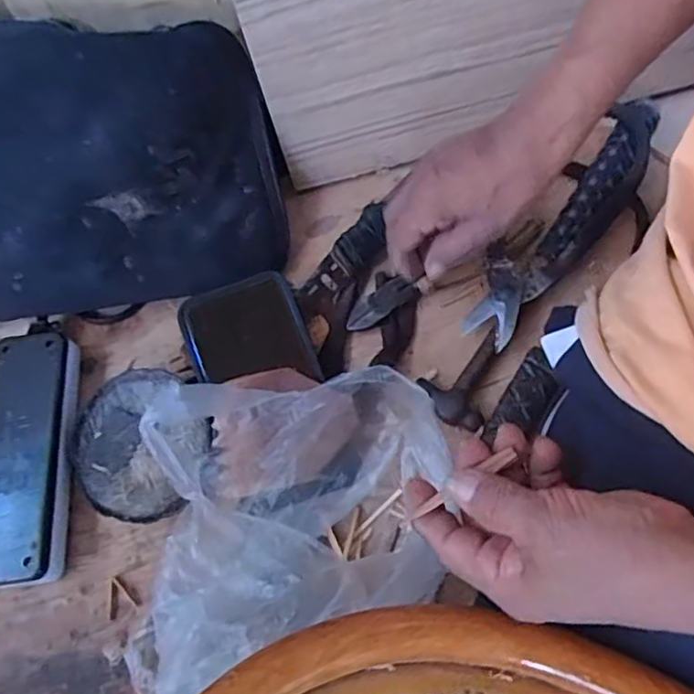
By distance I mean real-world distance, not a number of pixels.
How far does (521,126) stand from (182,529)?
0.298 metres

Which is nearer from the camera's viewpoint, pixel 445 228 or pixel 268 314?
pixel 445 228

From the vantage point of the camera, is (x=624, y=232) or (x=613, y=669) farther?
(x=624, y=232)

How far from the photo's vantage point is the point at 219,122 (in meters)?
0.465

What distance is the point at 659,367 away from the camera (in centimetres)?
28.8

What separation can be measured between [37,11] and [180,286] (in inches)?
8.02

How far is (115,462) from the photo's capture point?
0.447m

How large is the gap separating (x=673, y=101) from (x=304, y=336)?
1.233ft

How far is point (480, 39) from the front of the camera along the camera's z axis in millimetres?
467

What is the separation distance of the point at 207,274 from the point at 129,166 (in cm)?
8.7

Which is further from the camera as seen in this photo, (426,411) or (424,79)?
(424,79)

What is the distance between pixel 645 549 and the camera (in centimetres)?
24.2

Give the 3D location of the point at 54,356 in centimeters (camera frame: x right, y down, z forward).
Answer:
(-20.0, 0.7, 46.8)

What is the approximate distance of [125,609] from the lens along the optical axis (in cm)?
42.4

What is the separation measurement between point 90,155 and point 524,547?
36.8 cm

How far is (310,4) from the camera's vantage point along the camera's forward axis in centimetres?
43.7

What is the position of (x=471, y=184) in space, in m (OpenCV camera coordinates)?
(0.073, -0.094, 0.362)

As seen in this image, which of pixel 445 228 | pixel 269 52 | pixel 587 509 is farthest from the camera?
pixel 269 52

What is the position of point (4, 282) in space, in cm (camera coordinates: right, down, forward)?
(-23.5, -4.4, 47.5)

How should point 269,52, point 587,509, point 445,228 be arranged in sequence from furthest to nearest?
1. point 269,52
2. point 445,228
3. point 587,509

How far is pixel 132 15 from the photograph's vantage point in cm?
47.5

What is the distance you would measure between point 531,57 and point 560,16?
3.3cm

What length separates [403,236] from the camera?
1.308 ft
